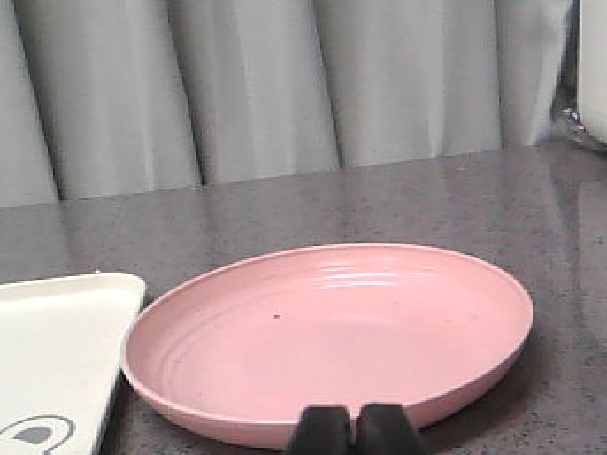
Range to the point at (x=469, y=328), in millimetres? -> 441
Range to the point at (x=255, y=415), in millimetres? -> 391
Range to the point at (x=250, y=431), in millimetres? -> 347
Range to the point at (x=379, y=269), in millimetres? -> 509
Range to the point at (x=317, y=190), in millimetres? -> 761
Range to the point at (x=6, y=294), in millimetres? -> 558
